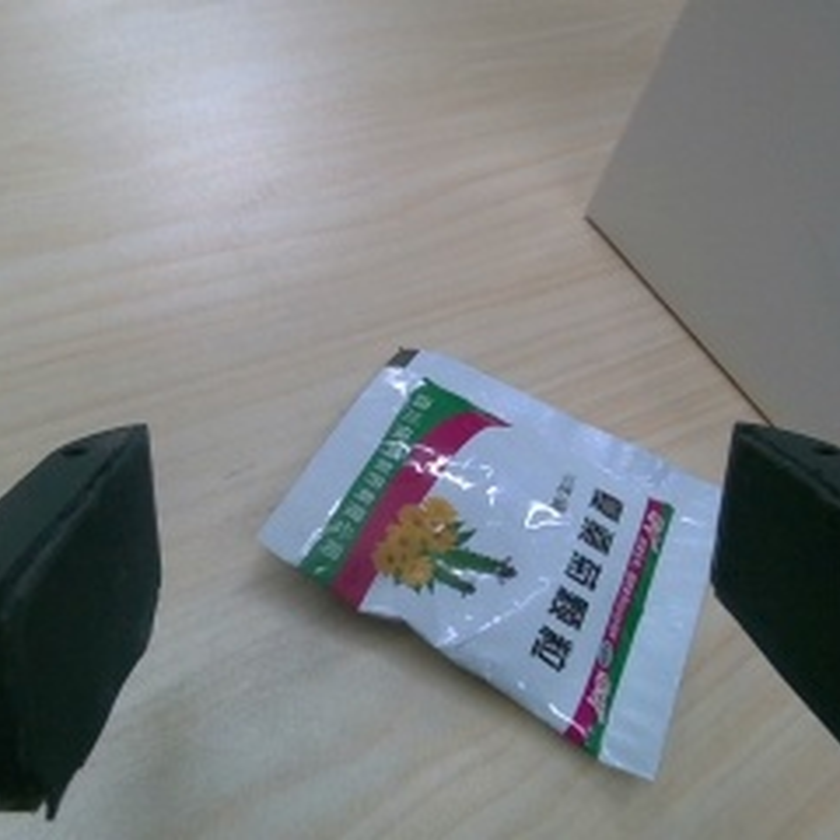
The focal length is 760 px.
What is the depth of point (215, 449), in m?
0.168
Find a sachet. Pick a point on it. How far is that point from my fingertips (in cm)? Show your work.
Where the fingertips would meet: at (425, 470), depth ≈ 11.4 cm
Sachet: at (502, 558), depth ≈ 15.4 cm
Ahead = object depth − fingertip depth = 15.4 − 11.4 = 4.0 cm
Right of the fingertips ≈ 1.9 cm
Down from the fingertips ≈ 2.0 cm
Total distance = √(ahead² + right² + down²) = √(4.0² + 1.9² + 2.0²) = 4.9 cm
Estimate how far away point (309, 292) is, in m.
0.199
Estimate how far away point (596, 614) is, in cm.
15.2
